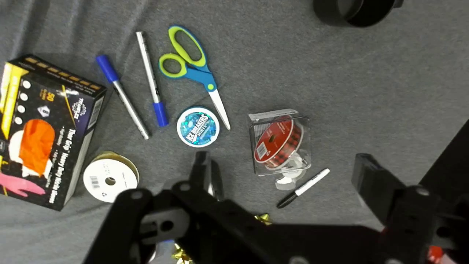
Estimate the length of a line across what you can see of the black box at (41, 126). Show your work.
Actual span ≈ 25.0 cm
Edges: (19, 199), (59, 67)
Span in the image = √((59 − 19)² + (199 − 67)²) = 138 px
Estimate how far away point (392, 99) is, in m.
0.528
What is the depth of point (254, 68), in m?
0.481
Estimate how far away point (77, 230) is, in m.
0.584
